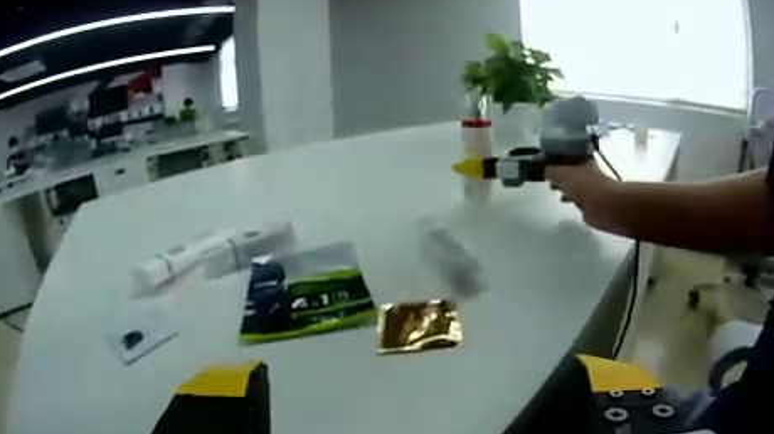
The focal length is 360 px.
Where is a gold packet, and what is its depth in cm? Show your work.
Position in the image: (409, 325)
Edge pixels: (377, 329), (458, 322)
Size in pixels = √((458 − 377)² + (329 − 322)²) = 81 px
Real size ≈ 6.3 cm
Depth = focal length × real size / size in pixels = 360 × 6.3 / 81 = 28.0 cm
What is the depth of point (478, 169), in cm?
46.8
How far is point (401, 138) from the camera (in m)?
1.321
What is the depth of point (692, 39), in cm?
160.7
